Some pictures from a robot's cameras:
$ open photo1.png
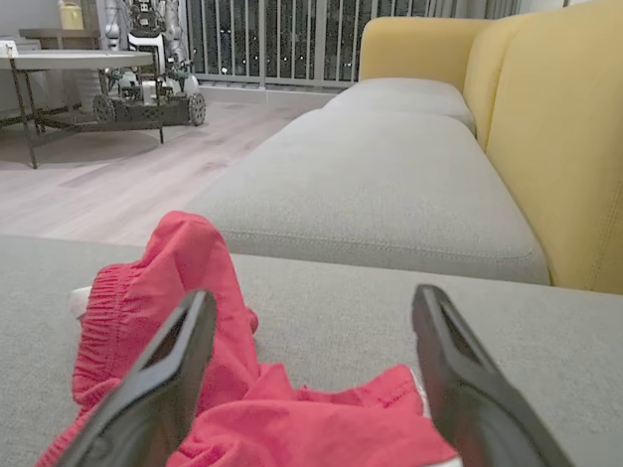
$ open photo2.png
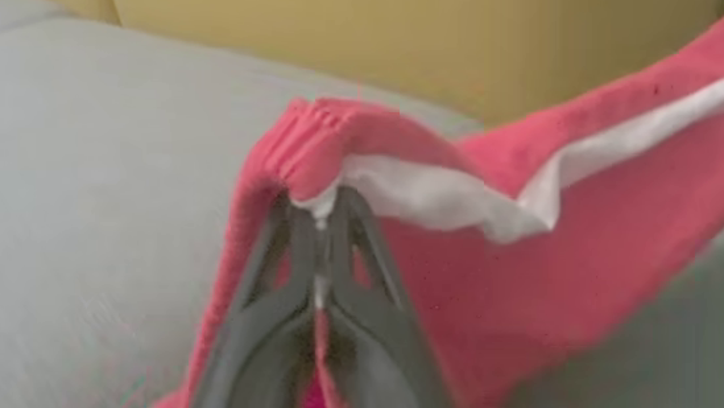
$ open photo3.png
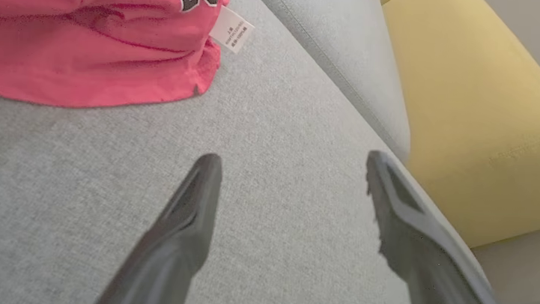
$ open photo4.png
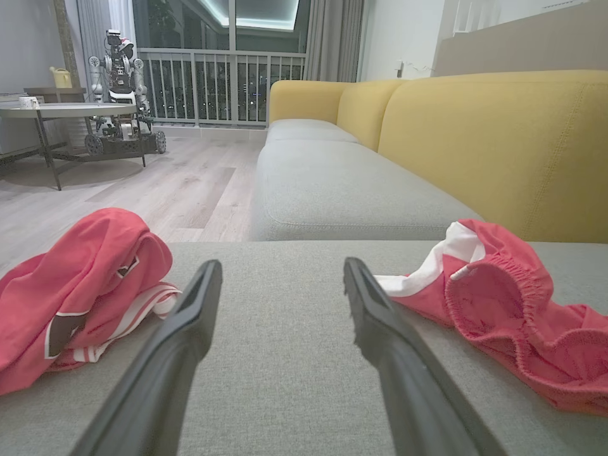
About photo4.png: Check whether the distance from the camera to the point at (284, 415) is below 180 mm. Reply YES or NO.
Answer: NO
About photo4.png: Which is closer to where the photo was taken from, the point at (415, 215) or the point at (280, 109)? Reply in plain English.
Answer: Should be the point at (415, 215).
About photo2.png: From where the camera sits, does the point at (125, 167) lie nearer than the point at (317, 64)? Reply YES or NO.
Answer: YES
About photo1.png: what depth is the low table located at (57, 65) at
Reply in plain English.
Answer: It's about 2045 mm away.
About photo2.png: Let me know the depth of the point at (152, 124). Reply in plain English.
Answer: Roughly 628 mm.
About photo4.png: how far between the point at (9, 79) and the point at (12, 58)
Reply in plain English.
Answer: Straight line: 175 mm.
